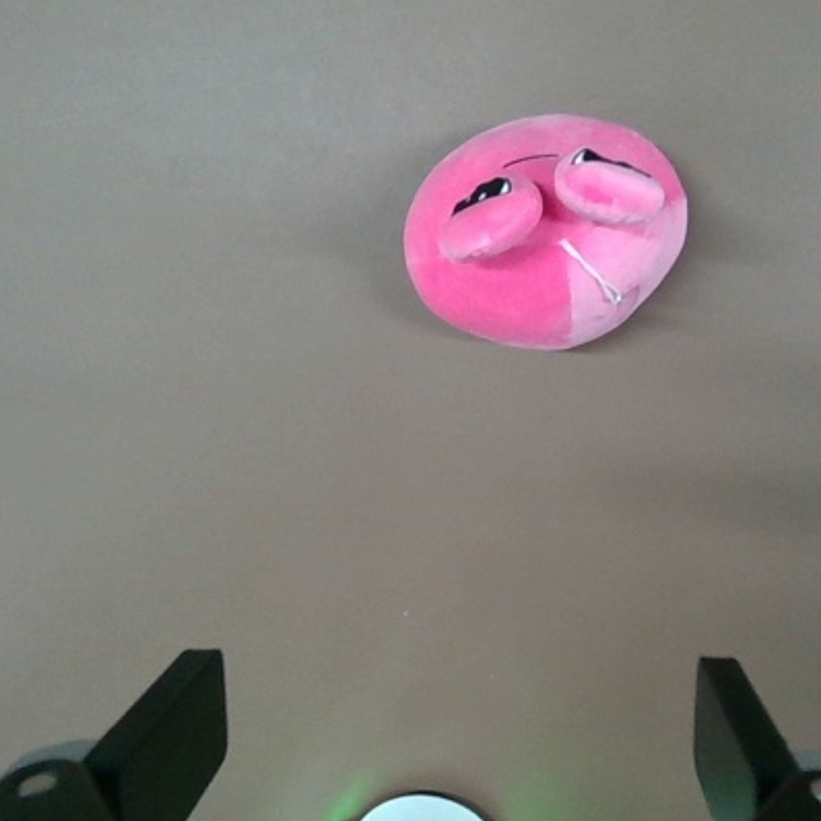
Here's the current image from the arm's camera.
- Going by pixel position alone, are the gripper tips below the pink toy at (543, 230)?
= yes
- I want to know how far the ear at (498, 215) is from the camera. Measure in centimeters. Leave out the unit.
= 42.3
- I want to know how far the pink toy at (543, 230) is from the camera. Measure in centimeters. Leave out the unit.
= 45.2
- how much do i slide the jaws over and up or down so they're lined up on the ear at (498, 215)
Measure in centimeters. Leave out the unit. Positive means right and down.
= (+0.3, -13.9)
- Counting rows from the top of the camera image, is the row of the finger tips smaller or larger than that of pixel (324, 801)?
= smaller
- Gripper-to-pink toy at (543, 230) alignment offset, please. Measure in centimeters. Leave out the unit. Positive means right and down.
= (+2.8, -13.5)
